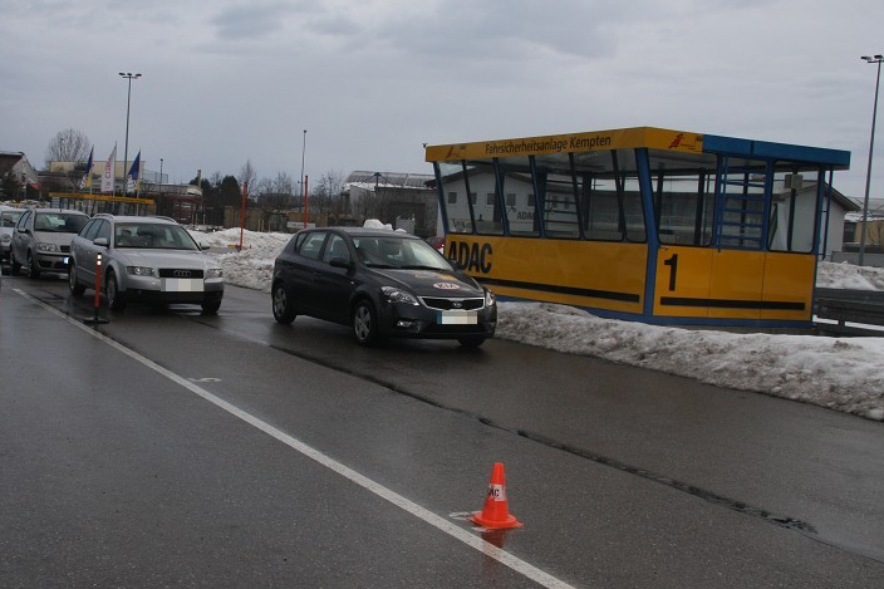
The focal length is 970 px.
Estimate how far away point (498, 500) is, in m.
5.324
